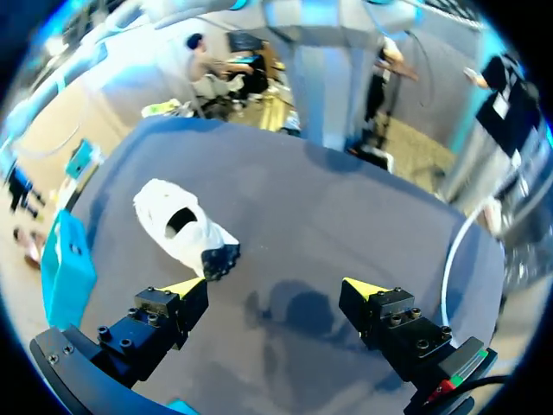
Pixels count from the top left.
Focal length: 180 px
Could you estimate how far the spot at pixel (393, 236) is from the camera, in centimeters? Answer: ~28.2 centimeters
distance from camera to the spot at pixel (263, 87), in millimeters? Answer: ~2147 millimeters
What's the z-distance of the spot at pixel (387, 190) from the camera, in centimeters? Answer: ~32.9 centimeters
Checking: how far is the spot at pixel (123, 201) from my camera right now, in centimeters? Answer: ~43.4 centimeters
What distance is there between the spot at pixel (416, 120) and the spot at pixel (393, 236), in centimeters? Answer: ~207.7 centimeters
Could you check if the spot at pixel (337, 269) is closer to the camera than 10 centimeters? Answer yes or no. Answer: no
